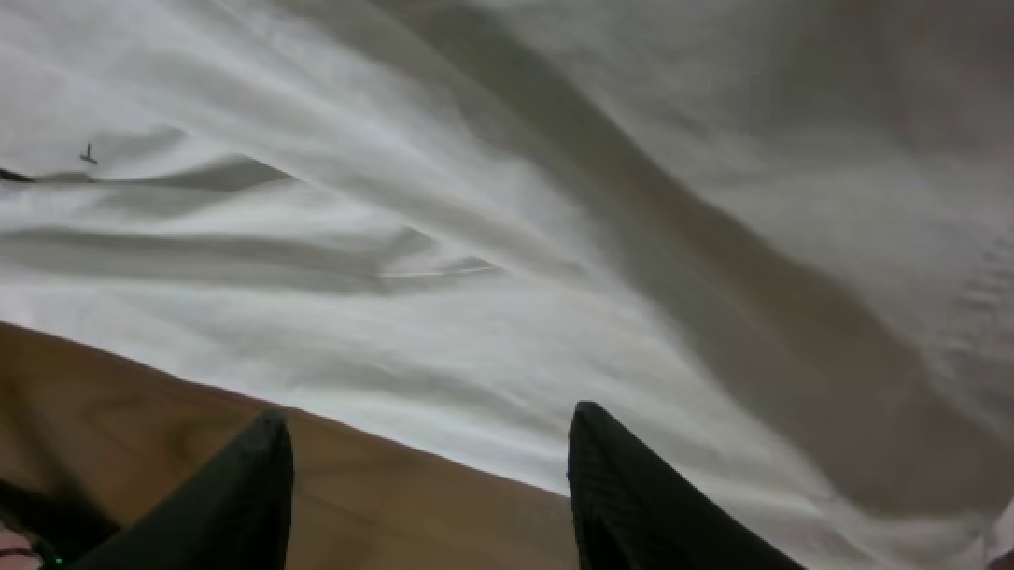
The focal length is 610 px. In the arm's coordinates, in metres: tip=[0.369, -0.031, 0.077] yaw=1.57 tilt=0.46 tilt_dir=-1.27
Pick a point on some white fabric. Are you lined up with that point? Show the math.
White fabric: pixel (540, 152)
Spot straight below the gripper: (571, 200)
Error right in the picture ≈ -0.009 m
Error up in the picture ≈ 0.012 m
Picture right, in the arm's axes = (cos(yaw), sin(yaw)) = (cos(1.57), sin(1.57)) = (0.001, 1.000)
Picture up, in the arm's axes = (-sin(yaw), cos(yaw)) = (-1.000, 0.001)
Move = error right × picture right + error up × picture up = -0.009 × (0.001, 1.000) + 0.012 × (-1.000, 0.001) = (-0.012, -0.009) m
Goal = tip + move = (0.369, -0.031) + (-0.012, -0.009) = (0.357, -0.040) m
Length of the move = √((-0.012)² + (-0.009)²) = 0.015 m
Lined up (within 0.02 m)? 0.015 < 0.02, so yes
